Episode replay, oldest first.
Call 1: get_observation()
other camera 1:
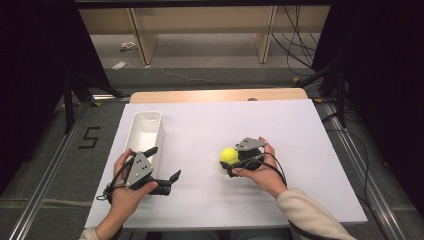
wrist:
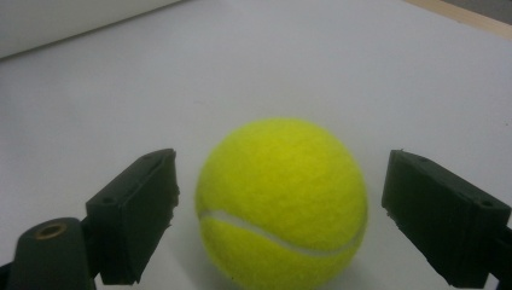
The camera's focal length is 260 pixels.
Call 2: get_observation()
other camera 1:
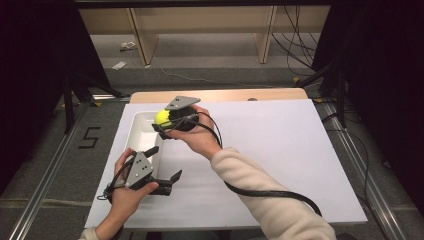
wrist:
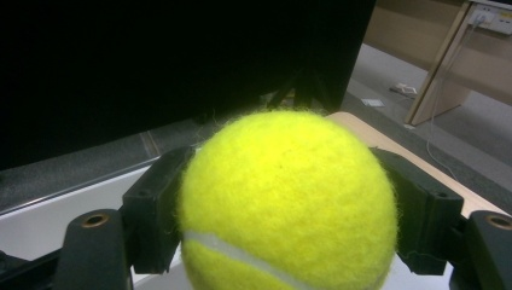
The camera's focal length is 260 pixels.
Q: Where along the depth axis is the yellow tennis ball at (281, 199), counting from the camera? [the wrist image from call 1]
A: about 78 millimetres
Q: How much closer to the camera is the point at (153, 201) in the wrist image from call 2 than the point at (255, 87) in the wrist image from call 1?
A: 137 millimetres
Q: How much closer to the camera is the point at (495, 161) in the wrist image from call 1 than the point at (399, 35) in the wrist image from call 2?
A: 1347 millimetres
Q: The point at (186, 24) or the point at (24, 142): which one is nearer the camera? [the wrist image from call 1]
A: the point at (24, 142)
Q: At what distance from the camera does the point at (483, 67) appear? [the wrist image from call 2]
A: about 1240 millimetres
